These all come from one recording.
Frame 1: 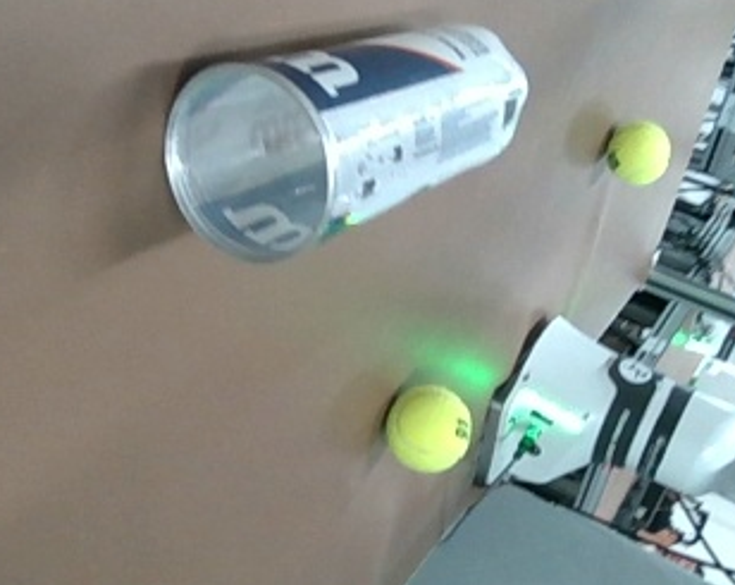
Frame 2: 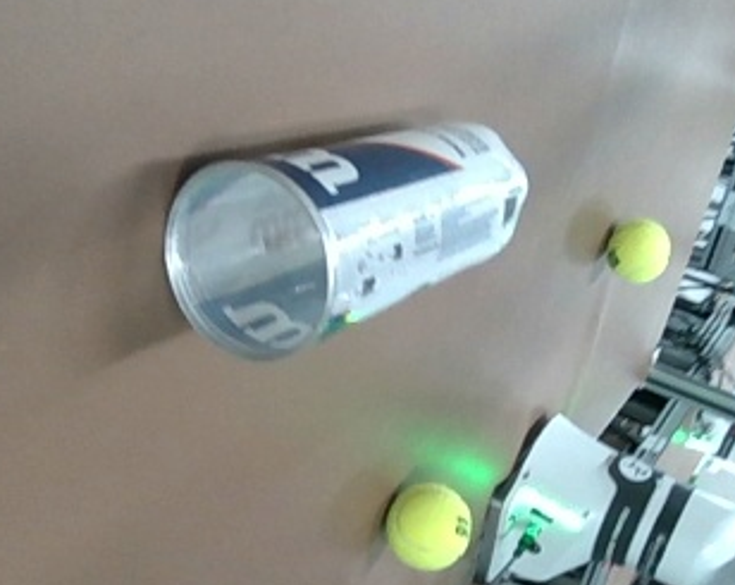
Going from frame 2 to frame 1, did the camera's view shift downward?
Yes
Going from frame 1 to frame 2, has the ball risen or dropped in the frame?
Dropped
